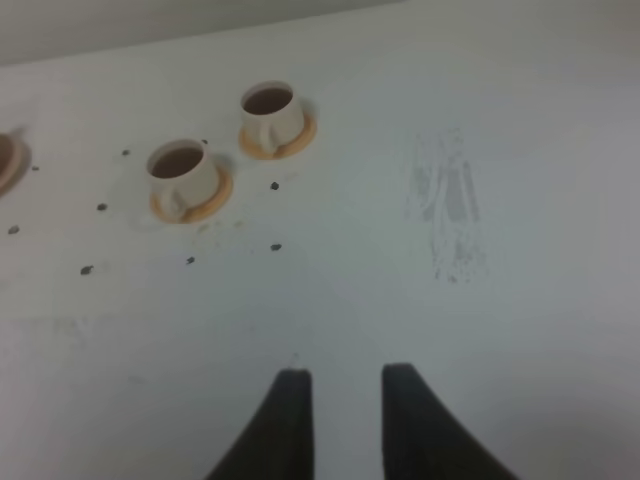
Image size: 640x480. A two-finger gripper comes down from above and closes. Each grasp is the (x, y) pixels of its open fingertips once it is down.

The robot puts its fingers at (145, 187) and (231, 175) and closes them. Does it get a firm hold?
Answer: Yes

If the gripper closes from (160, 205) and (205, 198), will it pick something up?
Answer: No

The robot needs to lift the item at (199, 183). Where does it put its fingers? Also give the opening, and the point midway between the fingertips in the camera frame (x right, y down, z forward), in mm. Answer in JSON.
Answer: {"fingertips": [[145, 204], [229, 167]], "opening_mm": 79, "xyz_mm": [-114, -51, 529]}

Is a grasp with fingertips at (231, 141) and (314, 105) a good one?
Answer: Yes

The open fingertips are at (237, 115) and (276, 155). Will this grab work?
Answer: Yes

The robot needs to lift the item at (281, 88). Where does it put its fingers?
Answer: [[235, 135], [313, 112]]

